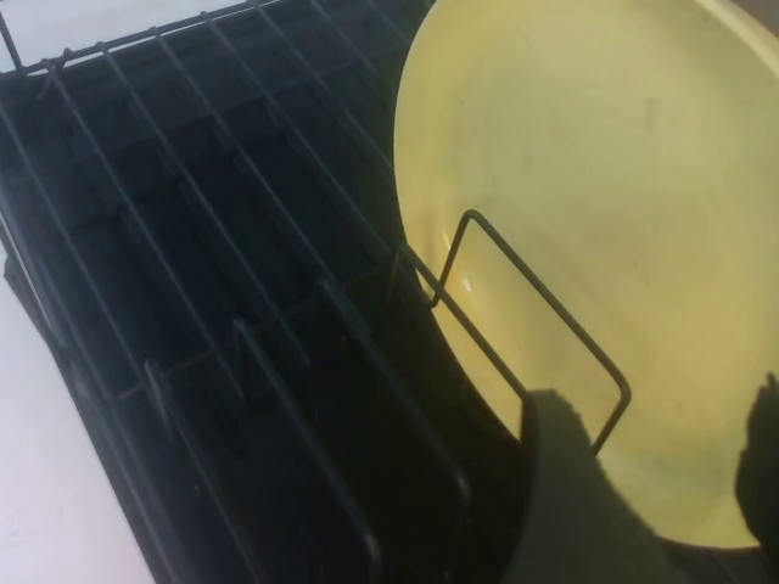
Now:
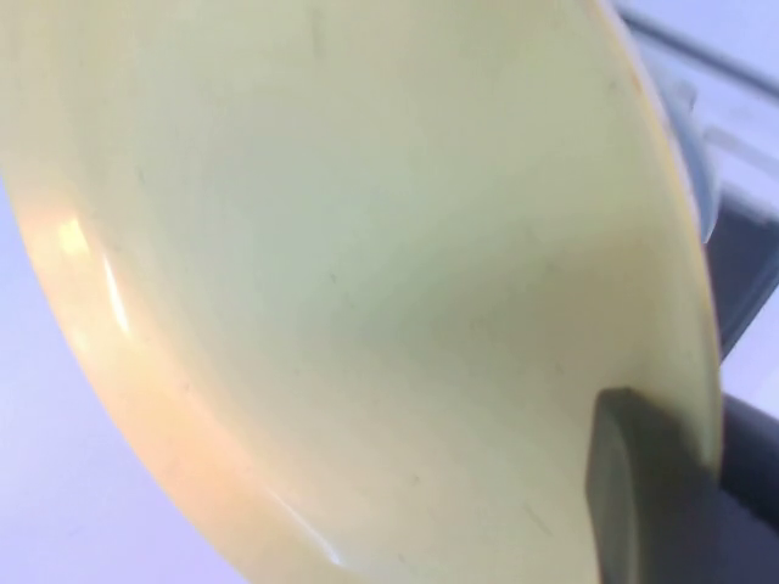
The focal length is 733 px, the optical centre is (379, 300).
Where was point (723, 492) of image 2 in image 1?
on the gripper
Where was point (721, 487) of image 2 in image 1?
on the gripper
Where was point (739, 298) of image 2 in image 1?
out of view
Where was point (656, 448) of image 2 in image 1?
on the gripper
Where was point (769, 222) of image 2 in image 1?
out of view
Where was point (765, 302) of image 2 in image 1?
out of view
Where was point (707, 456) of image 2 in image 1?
on the gripper
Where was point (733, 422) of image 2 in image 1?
on the gripper
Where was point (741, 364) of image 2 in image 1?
out of view
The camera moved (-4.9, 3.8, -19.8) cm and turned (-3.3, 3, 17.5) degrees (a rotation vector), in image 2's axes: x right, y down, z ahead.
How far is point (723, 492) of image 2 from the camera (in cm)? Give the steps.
Match in image 1: it moves with the camera, so can't triangulate
Depth ~ 8.2 cm
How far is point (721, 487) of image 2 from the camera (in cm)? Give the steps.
Match in image 1: it moves with the camera, so can't triangulate
Depth ~ 8.4 cm
